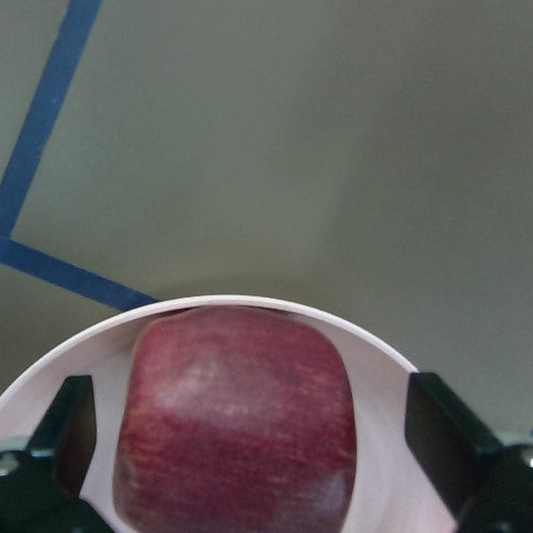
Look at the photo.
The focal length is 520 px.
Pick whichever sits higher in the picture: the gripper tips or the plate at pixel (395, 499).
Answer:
The gripper tips.
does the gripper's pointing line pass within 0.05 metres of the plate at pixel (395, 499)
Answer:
No.
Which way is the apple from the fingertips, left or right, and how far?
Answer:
0.004 metres to the left.
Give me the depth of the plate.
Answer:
0.212 metres.
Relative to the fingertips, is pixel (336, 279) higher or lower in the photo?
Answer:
Higher.
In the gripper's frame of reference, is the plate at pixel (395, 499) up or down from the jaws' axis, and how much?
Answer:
0.067 metres down.
